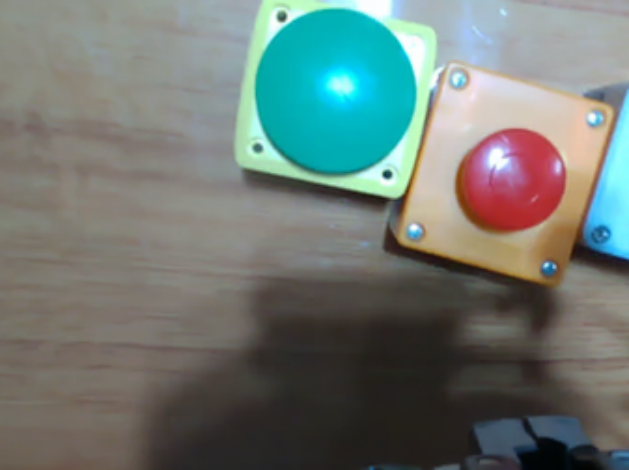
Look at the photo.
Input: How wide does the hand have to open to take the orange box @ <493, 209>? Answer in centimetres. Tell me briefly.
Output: The orange box @ <493, 209> measures 7.2 cm across.
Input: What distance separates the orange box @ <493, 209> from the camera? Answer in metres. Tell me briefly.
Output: The distance from the camera to the orange box @ <493, 209> is 0.326 m.
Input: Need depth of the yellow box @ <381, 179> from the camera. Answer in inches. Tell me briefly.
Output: The yellow box @ <381, 179> lies at roughly 13.5 in from the camera.
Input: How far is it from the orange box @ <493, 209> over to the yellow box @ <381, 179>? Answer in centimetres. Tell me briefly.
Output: The Euclidean distance from the orange box @ <493, 209> to the yellow box @ <381, 179> measures 4.8 cm.
